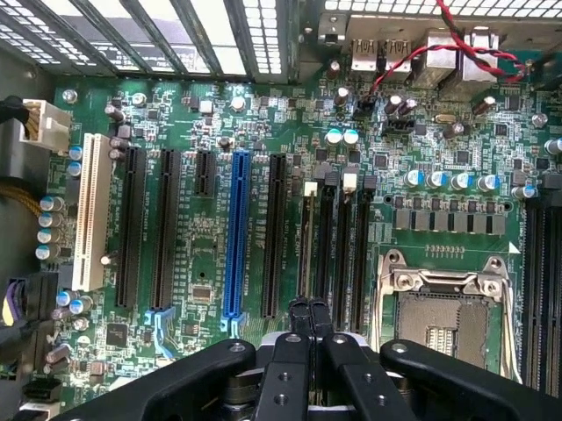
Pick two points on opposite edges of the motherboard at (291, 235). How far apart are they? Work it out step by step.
Physical size ~ 27.1 cm
Endpoints: (47, 243), (528, 229)
Size in pixels = sqrt((528 - 47)**2 + (243 - 229)**2) = 481 px
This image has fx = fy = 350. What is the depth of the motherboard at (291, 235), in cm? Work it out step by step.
Distance from the camera = focal length * physical size / size in pixels = 350 * 27.1 / 481 = 19.7 cm
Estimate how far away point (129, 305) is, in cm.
18.9
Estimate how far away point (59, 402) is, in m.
0.20
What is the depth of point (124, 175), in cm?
19.8
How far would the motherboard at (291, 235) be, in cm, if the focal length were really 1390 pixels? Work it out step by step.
Distance from the camera = focal length * physical size / size in pixels = 1390 * 27.1 / 481 = 78.3 cm
